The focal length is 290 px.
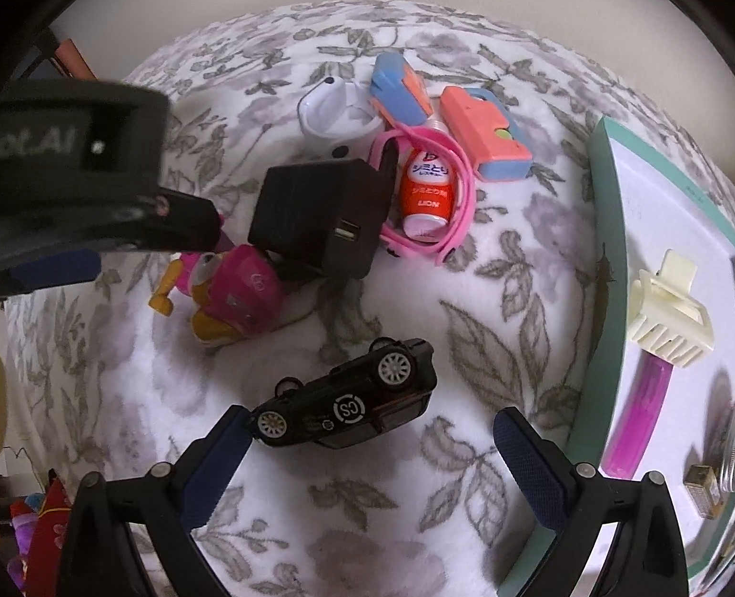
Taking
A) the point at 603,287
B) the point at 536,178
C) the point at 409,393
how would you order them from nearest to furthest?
the point at 409,393
the point at 603,287
the point at 536,178

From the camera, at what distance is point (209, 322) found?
10.4cm

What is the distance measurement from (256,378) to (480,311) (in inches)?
4.10

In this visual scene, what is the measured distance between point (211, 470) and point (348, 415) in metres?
0.049

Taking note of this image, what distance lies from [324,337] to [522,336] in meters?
0.088

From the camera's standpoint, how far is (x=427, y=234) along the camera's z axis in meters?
0.120

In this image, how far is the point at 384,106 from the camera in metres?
0.126

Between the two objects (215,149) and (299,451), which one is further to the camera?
(215,149)

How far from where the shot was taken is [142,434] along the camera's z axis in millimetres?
117

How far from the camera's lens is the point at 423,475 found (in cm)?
10.4

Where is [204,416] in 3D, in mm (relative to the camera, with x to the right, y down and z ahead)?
(-80, 56, 118)

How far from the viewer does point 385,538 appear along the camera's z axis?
95mm

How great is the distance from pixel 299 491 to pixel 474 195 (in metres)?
0.146

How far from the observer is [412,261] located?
131mm

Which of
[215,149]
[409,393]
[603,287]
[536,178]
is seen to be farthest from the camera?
[215,149]

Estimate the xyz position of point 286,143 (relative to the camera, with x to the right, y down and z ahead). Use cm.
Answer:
(-5.1, -9.9, 16.3)

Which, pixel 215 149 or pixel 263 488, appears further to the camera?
pixel 215 149

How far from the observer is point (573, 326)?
0.378ft

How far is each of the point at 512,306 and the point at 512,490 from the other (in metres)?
0.084

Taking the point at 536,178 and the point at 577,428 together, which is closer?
the point at 577,428

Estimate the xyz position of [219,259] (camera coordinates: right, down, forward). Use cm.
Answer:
(-5.8, -1.6, 10.5)

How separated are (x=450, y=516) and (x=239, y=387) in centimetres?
11.1

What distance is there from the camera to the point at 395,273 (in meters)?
0.130
